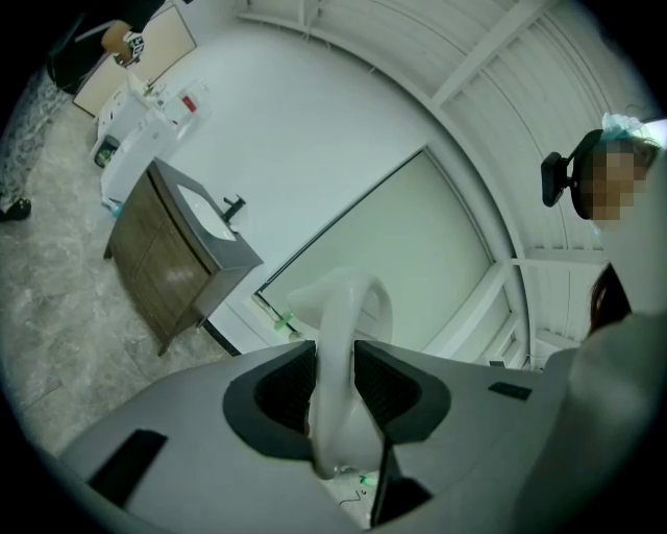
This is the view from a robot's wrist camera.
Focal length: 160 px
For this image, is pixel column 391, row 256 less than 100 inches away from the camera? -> yes
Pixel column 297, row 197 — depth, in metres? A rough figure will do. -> Pixel column 297, row 197 sits about 0.98 metres away.
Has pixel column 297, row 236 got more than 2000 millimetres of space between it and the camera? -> no
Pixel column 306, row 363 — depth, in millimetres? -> 93 millimetres from the camera.
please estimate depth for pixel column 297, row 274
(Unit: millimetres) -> That's 1194 millimetres.
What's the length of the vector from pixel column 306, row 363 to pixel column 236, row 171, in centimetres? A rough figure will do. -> My estimate is 129 centimetres.
